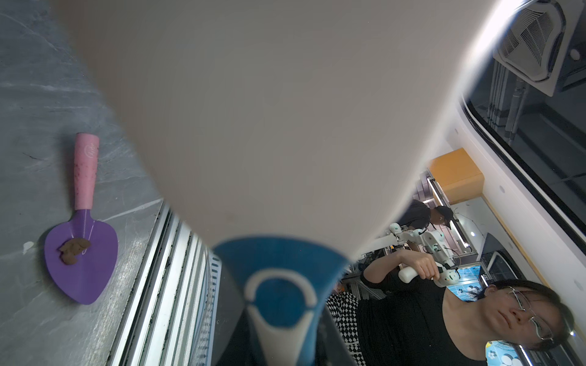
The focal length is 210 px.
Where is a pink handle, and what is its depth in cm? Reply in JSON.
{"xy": [86, 141], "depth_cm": 28.5}
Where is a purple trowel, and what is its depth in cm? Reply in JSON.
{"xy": [82, 242], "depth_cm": 26.6}
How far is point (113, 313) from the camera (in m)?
0.275
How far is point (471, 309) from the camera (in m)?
0.722
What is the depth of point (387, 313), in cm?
83.4
